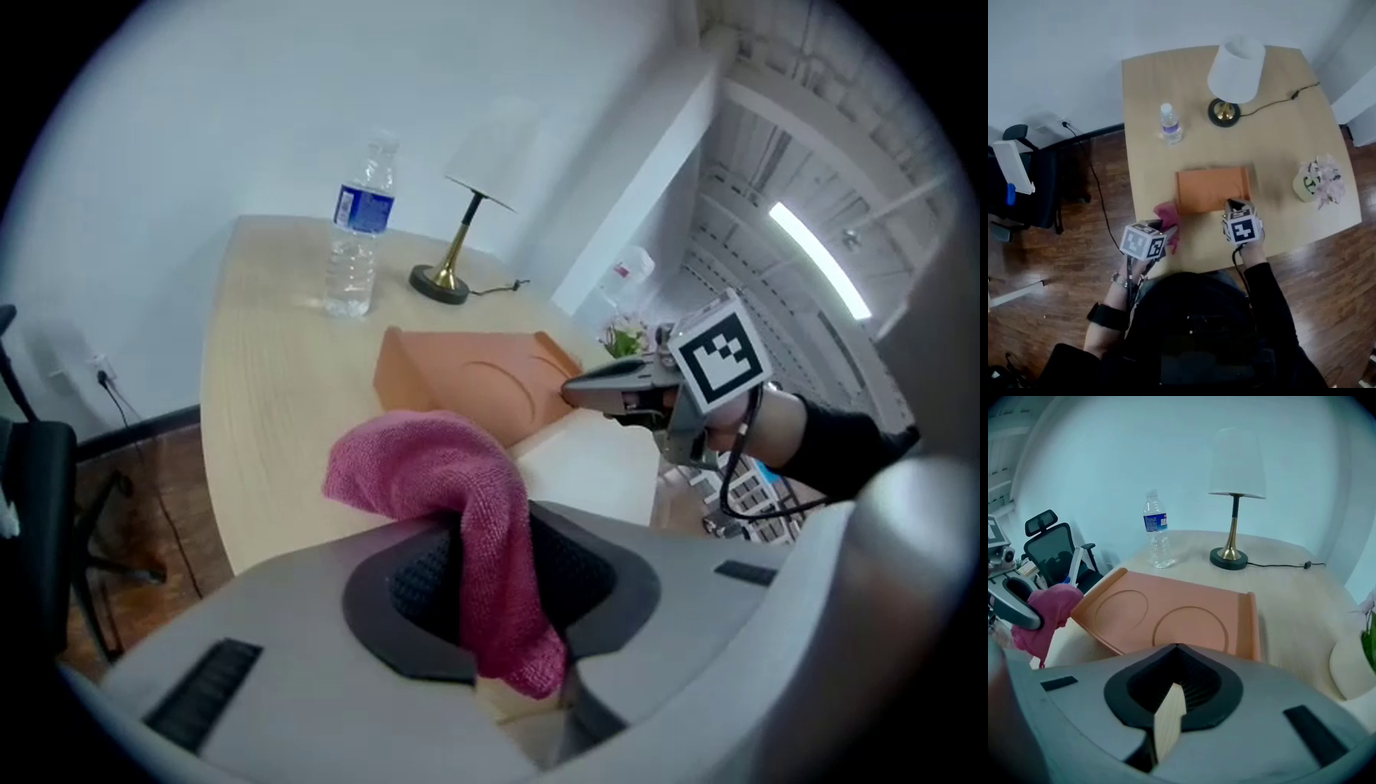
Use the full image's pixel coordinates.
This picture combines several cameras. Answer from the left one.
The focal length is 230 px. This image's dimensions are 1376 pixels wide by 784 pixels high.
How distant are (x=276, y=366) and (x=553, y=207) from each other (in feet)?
4.49

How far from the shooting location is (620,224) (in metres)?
1.07

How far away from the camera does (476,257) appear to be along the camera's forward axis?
32.79 inches

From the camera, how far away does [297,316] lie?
0.24 m

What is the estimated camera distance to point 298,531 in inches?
4.59

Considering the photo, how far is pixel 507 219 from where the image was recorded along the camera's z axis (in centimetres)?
92.6

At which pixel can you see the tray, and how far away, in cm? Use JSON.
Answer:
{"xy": [458, 376], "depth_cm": 20.1}

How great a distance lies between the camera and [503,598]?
7.9cm

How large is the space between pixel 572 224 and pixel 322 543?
1462 millimetres

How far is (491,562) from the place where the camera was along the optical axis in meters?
0.08

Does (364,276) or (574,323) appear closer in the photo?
(364,276)

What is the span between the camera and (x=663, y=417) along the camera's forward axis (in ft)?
0.63

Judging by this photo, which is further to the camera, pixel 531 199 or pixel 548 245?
pixel 548 245

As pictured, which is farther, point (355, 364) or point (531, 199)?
point (531, 199)

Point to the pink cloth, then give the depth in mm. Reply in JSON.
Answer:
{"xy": [458, 491], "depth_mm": 88}

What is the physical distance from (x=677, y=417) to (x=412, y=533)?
0.20 m

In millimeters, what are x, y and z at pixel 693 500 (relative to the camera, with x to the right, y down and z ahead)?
(2289, 1280, 1977)

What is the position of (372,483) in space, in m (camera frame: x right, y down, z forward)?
(-0.058, 0.047, 0.102)

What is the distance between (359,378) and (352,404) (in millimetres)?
37
